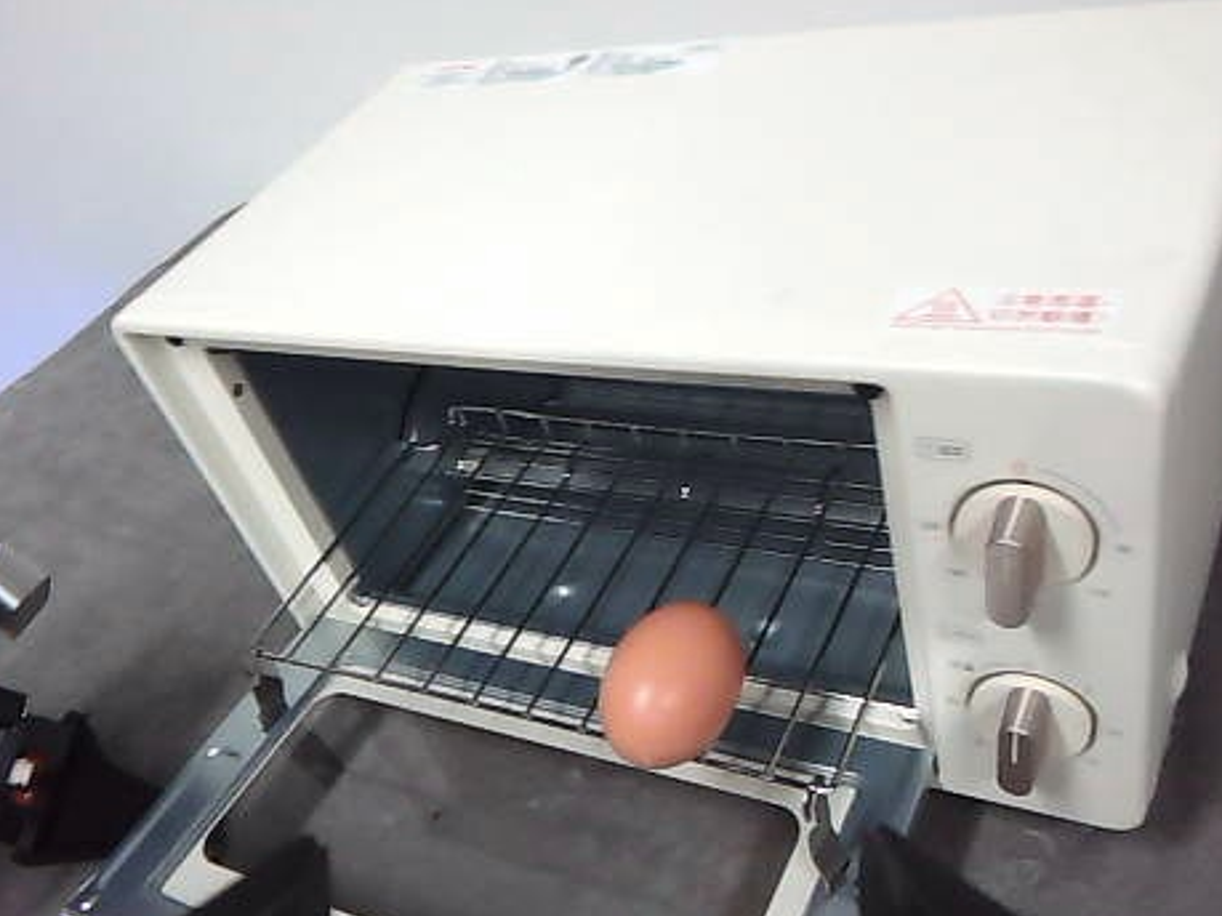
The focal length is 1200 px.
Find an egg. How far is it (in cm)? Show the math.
Location: (680, 664)
Opposite edges: (634, 759), (710, 607)
Apparent size = sqrt((710 - 634)^2 + (759 - 607)^2) = 170 px
True size ≈ 5.6 cm
Distance = focal length * true size / apparent size = 1200 * 5.6 / 170 = 39.5 cm
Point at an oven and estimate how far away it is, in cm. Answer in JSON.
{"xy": [603, 334], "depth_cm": 34.2}
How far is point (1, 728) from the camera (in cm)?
46.7
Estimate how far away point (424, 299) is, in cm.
38.5
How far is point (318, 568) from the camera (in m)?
0.522
